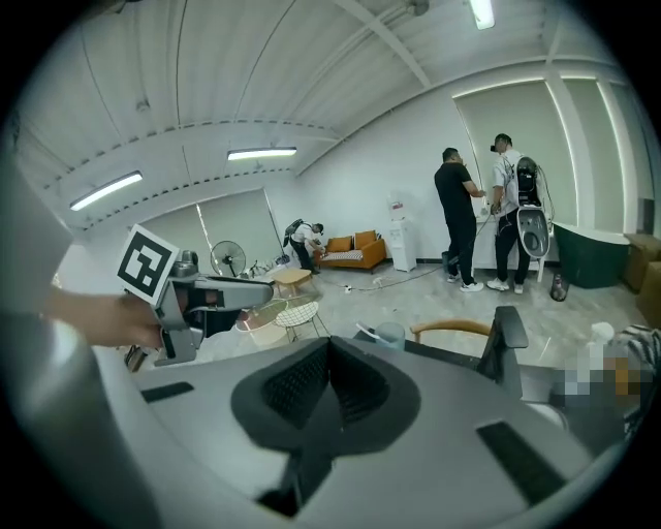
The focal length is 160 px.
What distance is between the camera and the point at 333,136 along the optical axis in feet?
7.972

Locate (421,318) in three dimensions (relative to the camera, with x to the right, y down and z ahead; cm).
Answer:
(90.9, 55.5, 137.1)

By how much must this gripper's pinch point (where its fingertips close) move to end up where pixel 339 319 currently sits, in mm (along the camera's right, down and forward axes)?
(112, 620, 1672)

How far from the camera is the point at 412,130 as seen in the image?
178.1 cm

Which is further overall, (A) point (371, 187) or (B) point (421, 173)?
(A) point (371, 187)

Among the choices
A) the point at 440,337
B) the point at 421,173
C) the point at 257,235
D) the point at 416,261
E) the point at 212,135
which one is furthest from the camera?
the point at 257,235

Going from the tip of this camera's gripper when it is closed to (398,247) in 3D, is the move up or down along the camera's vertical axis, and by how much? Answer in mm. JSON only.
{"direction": "up", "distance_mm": 301}

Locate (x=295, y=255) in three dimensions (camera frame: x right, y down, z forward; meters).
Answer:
(-0.926, -0.193, 4.123)

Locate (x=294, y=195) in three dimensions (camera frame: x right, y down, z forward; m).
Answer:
(-0.997, -1.887, 4.127)

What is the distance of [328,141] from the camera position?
268.6cm

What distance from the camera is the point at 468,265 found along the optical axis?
1380 millimetres

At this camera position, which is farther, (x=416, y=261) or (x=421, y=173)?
(x=416, y=261)

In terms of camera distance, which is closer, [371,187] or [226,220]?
[371,187]

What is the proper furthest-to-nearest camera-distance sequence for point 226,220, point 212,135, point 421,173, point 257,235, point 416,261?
point 257,235
point 226,220
point 416,261
point 421,173
point 212,135

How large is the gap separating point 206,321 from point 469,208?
1994 mm

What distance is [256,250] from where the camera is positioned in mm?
3687

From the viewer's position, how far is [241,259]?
10.076ft

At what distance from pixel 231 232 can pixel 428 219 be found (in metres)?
4.021

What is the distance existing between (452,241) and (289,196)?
3902 millimetres

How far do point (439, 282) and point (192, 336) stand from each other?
233.3 cm

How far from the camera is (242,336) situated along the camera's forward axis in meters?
1.861

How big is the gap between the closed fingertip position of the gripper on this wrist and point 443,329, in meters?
0.594

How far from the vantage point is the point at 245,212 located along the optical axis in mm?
3451

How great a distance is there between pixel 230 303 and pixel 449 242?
2742 millimetres

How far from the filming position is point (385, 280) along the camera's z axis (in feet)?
7.690

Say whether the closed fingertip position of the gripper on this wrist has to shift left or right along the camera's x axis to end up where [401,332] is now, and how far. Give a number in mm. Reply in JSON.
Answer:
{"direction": "right", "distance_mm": 173}

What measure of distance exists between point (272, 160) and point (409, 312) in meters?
3.856
